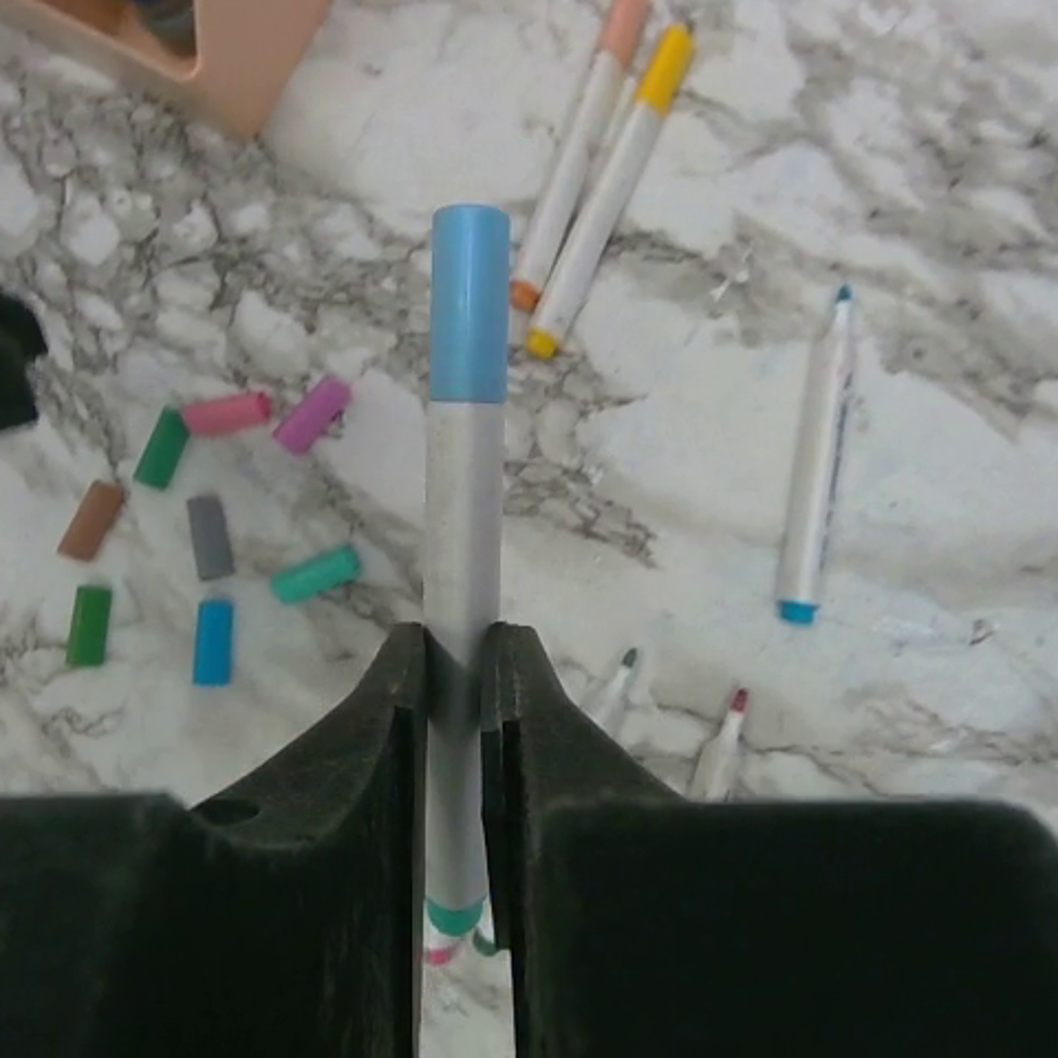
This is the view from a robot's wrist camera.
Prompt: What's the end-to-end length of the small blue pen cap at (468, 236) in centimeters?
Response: About 3.0cm.

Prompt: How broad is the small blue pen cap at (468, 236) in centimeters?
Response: About 1.2cm.

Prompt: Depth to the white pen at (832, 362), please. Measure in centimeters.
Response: About 27.9cm.

